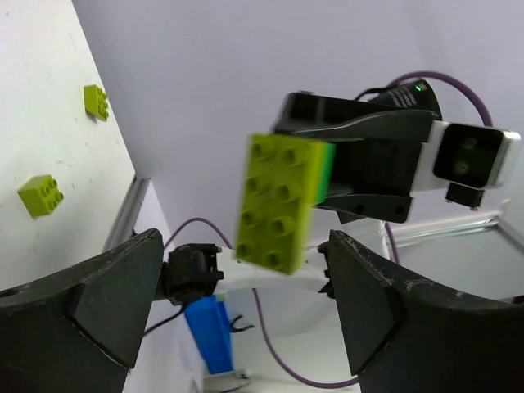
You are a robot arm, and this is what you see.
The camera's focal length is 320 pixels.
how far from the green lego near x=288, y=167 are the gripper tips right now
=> 0.038m
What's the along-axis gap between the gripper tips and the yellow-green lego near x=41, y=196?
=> 0.121m
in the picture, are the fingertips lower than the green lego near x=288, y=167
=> yes
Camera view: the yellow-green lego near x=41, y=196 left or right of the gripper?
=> left
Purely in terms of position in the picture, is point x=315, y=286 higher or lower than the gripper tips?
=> lower
